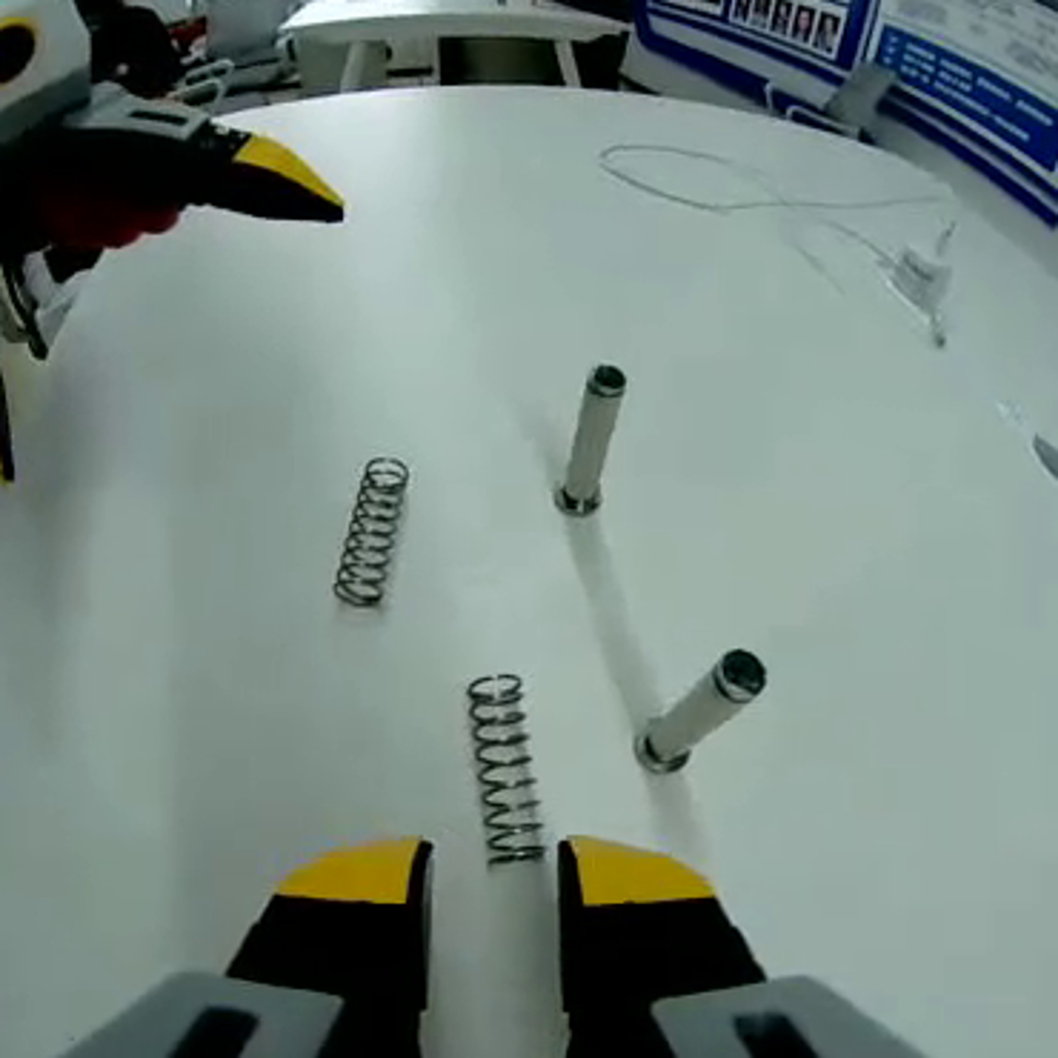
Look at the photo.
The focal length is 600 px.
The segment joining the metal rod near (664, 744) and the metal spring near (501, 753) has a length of five centimetres.
